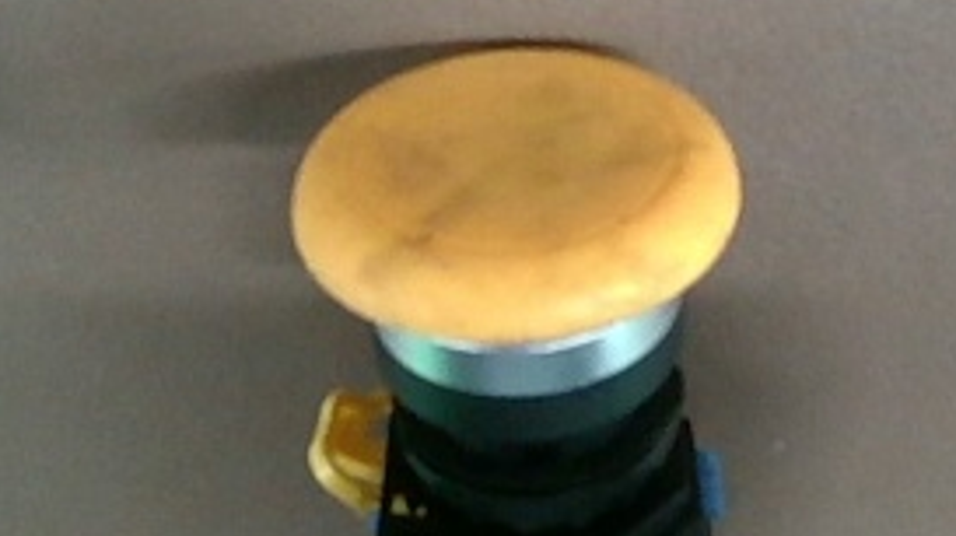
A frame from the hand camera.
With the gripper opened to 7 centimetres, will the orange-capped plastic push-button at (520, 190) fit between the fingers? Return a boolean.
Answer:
True
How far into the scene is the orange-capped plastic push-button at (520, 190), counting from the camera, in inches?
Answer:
I'd estimate 4.3 inches.
